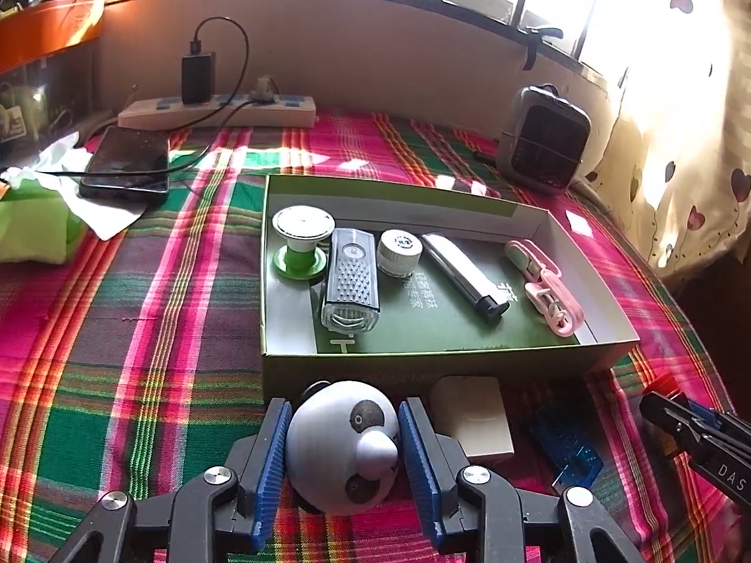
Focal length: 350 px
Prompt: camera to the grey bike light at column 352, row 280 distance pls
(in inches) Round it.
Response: Roughly 7 inches from the viewpoint.

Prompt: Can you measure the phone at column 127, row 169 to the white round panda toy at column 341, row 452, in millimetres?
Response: Looks like 276 millimetres.

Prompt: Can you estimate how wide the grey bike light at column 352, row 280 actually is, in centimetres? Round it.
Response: Around 3 centimetres across.

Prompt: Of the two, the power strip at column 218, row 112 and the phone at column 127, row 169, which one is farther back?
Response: The power strip is farther.

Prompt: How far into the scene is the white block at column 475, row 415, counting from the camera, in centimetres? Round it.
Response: I'd estimate 14 centimetres.

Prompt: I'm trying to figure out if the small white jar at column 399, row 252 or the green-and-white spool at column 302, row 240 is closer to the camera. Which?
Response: The green-and-white spool is in front.

